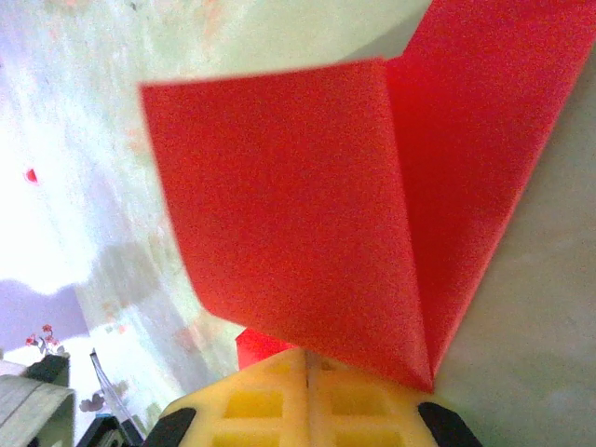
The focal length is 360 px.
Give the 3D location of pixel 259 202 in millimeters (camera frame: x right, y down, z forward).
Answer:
(-9, -5, 76)

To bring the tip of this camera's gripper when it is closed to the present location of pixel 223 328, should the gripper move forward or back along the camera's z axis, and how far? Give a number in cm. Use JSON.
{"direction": "forward", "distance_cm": 4.5}

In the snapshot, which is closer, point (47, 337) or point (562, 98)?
point (562, 98)

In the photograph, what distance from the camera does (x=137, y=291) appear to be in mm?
227

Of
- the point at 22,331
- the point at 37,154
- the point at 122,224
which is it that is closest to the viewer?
the point at 122,224

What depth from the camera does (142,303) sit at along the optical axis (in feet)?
0.740

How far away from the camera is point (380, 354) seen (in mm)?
69

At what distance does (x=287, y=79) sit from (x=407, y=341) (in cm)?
5.0

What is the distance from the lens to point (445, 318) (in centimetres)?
5.9

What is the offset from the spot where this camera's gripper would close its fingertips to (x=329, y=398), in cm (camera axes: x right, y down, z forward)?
(0.4, -0.4, -2.5)

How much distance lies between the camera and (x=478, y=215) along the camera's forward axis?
0.051 meters

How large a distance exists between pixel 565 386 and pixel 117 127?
0.593 feet

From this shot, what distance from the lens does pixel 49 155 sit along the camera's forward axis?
13.81 inches

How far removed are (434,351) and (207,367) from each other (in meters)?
0.128

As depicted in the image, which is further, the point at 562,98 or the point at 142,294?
the point at 142,294

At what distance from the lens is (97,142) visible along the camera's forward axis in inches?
7.95

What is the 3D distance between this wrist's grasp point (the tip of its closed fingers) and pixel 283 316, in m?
0.018

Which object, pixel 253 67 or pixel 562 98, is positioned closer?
pixel 562 98

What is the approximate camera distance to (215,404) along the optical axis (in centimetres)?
6.5

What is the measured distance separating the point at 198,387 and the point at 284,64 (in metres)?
0.168

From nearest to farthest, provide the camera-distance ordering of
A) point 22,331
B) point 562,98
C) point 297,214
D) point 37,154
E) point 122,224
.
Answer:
1. point 562,98
2. point 297,214
3. point 122,224
4. point 37,154
5. point 22,331

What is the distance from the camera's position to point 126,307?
0.269 m

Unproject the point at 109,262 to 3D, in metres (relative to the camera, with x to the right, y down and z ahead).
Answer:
(-0.143, 0.029, 0.270)

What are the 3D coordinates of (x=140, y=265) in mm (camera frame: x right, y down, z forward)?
(-91, 24, 204)

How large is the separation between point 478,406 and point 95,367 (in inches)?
28.82

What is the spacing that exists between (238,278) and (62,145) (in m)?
0.268

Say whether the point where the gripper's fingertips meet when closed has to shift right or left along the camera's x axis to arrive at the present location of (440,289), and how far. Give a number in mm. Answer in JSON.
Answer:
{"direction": "right", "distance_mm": 21}
